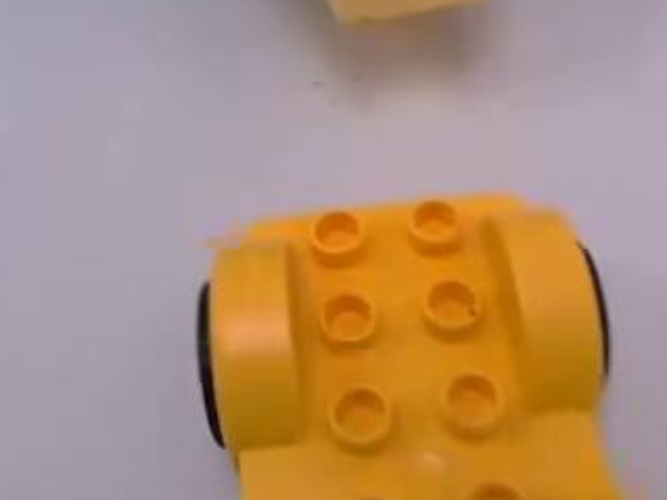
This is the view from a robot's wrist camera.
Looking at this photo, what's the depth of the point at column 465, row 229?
5.4 inches
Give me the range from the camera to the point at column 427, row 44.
7.7 inches
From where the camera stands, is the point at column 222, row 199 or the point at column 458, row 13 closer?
the point at column 222, row 199
